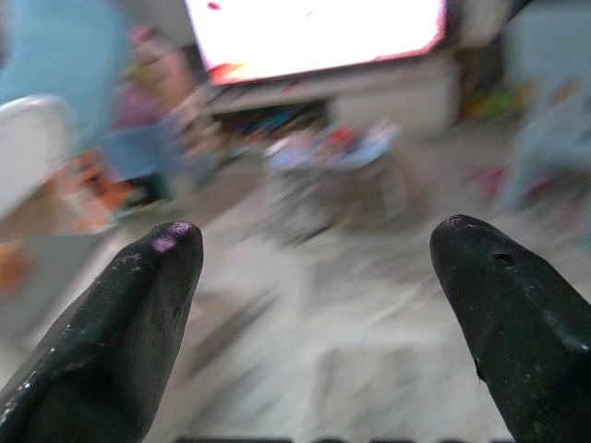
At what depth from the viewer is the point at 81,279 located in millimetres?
828

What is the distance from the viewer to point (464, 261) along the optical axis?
8.4 centimetres

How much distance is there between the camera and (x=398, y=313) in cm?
101.3

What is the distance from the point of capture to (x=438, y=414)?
2.644ft

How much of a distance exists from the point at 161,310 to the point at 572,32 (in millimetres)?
1148

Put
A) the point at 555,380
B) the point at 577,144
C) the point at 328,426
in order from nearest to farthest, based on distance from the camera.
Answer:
the point at 555,380
the point at 328,426
the point at 577,144

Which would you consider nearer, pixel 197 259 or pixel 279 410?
pixel 197 259

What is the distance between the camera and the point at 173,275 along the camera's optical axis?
3.07 inches

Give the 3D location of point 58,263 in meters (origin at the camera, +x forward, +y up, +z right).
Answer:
(0.878, -0.099, -0.566)

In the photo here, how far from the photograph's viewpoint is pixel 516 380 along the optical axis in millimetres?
67

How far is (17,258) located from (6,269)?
3.5 cm

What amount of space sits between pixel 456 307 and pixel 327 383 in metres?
0.897

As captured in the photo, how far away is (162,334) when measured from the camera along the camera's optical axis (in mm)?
72

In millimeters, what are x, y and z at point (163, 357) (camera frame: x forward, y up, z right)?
(74, -27, -27)

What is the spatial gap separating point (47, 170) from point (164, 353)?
822 millimetres

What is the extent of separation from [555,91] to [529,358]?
116.2 cm

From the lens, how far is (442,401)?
82.4cm

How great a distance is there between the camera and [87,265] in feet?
2.808

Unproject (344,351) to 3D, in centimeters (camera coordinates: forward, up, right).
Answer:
(95.8, -33.3, 12.0)

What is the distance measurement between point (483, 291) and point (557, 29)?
3.651ft

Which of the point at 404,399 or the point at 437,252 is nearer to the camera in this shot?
the point at 437,252

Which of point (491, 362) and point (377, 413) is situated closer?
point (491, 362)

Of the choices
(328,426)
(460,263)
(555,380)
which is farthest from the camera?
(328,426)
